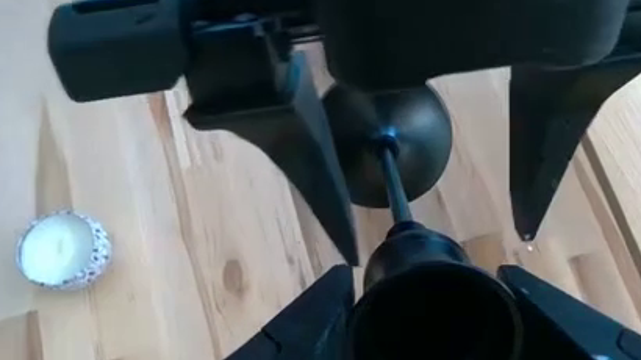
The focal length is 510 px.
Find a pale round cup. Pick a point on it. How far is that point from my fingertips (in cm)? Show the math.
Where the fingertips would meet: pixel (434, 283), depth ~ 10.9 cm
Pale round cup: pixel (64, 244), depth ~ 39.8 cm
Ahead = object depth - fingertip depth = 39.8 - 10.9 = 28.9 cm
Right of the fingertips ~ -26.4 cm
Down from the fingertips ~ 1.9 cm
Distance = sqrt(ahead**2 + right**2 + down**2) = sqrt(28.9**2 + (-26.4)**2 + 1.9**2) = 39.2 cm
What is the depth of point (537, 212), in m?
0.175
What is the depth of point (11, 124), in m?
0.452
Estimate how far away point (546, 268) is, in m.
0.459
